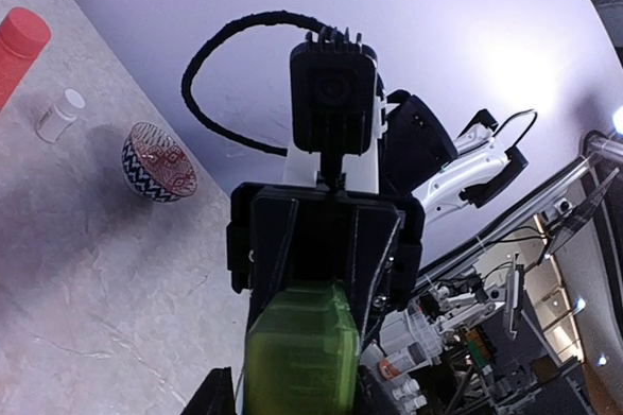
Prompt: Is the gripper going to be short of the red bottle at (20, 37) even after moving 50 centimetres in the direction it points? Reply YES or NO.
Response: NO

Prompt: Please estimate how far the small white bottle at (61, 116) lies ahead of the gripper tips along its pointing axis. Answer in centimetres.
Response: about 28.8 centimetres

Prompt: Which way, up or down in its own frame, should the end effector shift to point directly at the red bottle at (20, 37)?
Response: up

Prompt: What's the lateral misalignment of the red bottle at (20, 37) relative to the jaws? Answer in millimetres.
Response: 229 millimetres left

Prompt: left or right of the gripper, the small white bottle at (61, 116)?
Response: left

